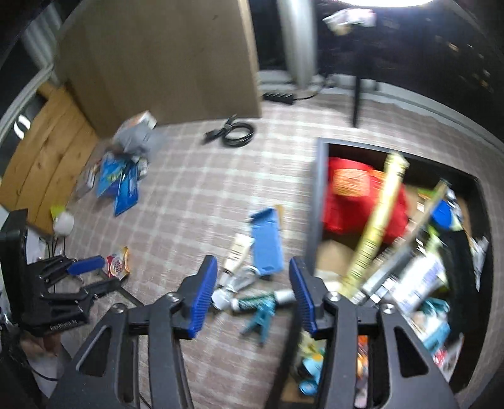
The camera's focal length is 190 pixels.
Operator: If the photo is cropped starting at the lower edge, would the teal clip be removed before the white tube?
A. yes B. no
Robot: A.
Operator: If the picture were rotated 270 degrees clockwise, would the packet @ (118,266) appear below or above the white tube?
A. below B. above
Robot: A.
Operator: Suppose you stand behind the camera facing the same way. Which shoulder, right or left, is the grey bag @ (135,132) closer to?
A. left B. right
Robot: A.
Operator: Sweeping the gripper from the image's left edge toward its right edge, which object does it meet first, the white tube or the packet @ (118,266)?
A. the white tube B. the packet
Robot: B.
